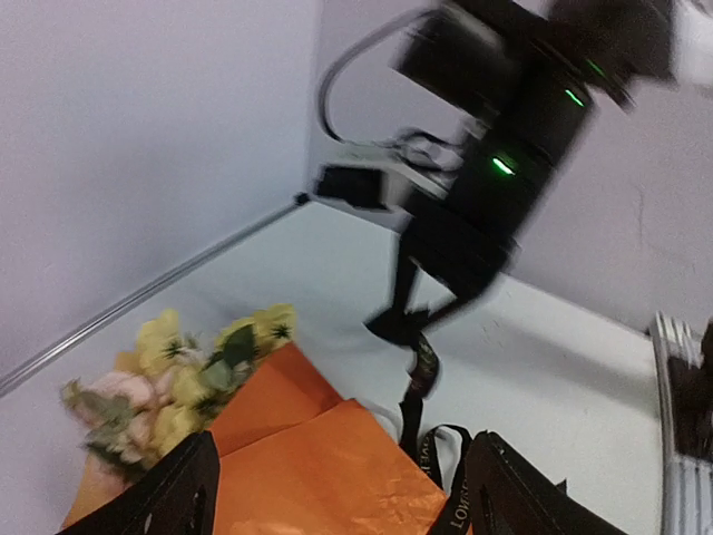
Q: The point at (x=323, y=468) is how far from the camera?
A: 27.4 centimetres
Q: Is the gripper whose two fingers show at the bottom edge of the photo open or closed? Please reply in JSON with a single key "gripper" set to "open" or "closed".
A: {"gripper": "open"}
Q: What is the distance between the point at (x=323, y=468) and the point at (x=154, y=171), measured point to point?
A: 40.8 centimetres
Q: Depth to the point at (x=612, y=309), please.
A: 55.9 centimetres
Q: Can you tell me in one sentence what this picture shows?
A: A black robot arm reaches over a pale surface where yellow and pale pink flowers with green leaves lie beside folded orange material and a black ribbon with white lettering.
Q: Which is nearer to us in this shot, the point at (x=244, y=148) or the point at (x=154, y=171)?
A: the point at (x=154, y=171)
